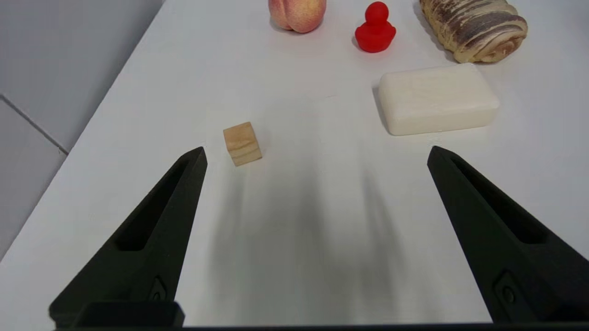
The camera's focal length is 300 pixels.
[request] Sliding the wooden cube near <242, 143> toward the duck? Push it right or left, as the camera sees it?
(A) left
(B) right
[reply] B
[request] A speaker who always confuses left and right asks for 'the right one' of the duck and the wooden cube near <242, 143> in this picture. Which do they actually want, the duck or the wooden cube near <242, 143>?
(A) the wooden cube
(B) the duck
[reply] A
